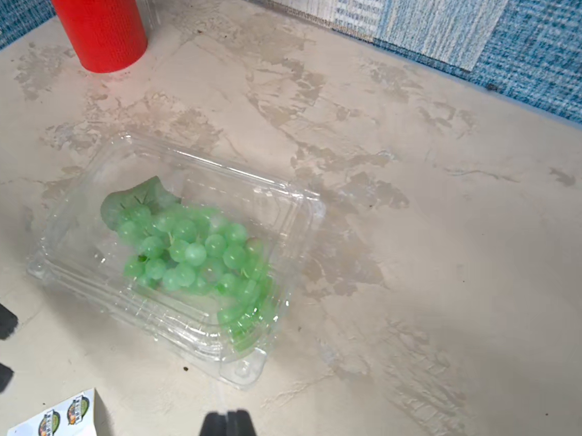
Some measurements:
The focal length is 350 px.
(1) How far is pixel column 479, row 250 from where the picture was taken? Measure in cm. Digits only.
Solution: 35.6
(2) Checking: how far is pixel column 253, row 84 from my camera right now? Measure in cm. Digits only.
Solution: 47.0
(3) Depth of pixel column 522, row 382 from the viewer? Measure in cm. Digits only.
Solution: 29.8
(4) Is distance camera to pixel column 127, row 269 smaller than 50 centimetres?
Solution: yes
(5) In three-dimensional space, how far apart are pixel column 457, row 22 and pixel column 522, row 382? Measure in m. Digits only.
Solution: 0.379
